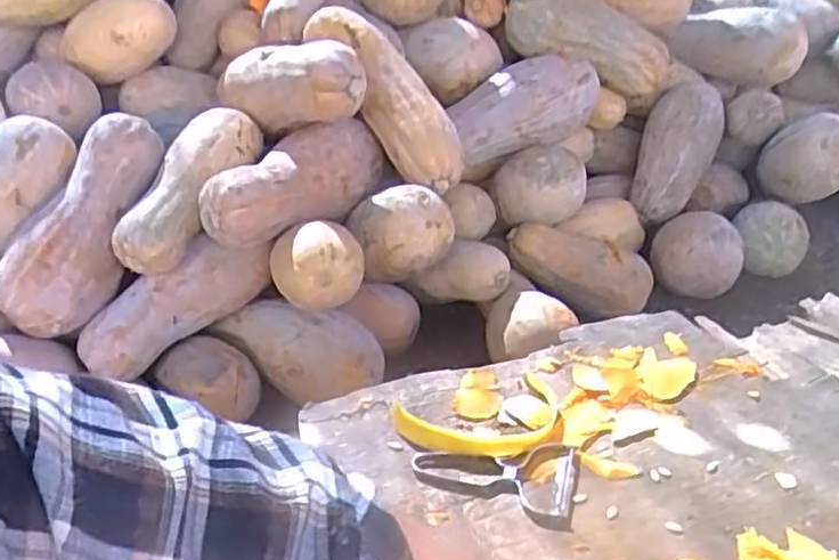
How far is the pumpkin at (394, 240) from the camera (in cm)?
128.5
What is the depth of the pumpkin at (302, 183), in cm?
126.9
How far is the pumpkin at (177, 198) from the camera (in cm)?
122.1
